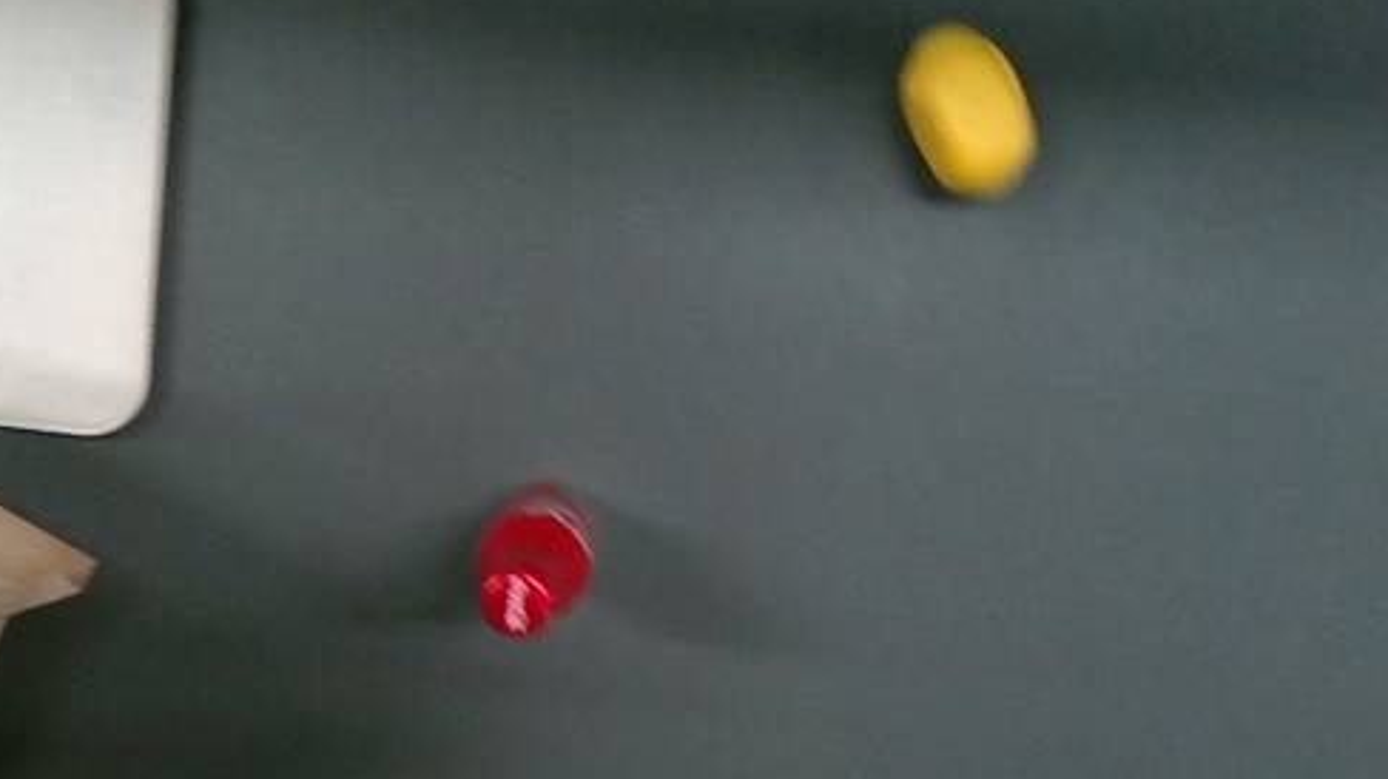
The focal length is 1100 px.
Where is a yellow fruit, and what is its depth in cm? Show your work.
Location: (965, 100)
Opposite edges: (927, 31), (1006, 189)
Apparent size = sqrt((1006 - 927)^2 + (189 - 31)^2) = 177 px
Actual size ≈ 8.7 cm
Distance from the camera = focal length * actual size / apparent size = 1100 * 8.7 / 177 = 54.1 cm
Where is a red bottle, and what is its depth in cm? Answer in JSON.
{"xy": [536, 555], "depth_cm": 45.8}
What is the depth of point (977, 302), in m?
0.584
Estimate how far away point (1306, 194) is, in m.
0.569
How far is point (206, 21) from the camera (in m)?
0.587
